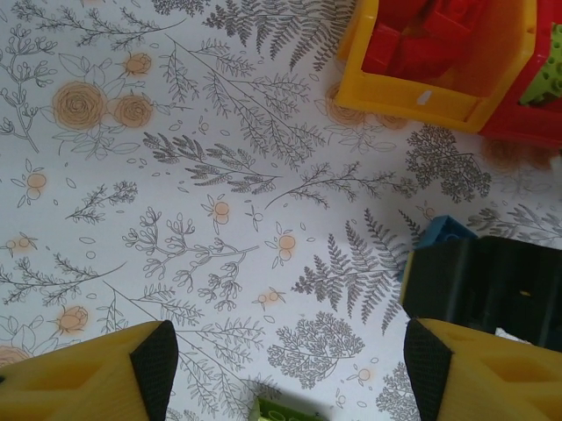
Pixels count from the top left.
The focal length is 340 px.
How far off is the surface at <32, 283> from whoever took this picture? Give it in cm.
Approx. 24.8 cm.
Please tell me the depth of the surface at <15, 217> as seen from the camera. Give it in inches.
Approx. 9.9 in.
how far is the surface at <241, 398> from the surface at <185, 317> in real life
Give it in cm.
Approx. 7.4 cm.
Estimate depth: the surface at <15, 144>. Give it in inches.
Approx. 10.1 in.
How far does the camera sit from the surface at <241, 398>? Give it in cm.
Approx. 25.7 cm.
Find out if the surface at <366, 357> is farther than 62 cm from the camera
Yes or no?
No.
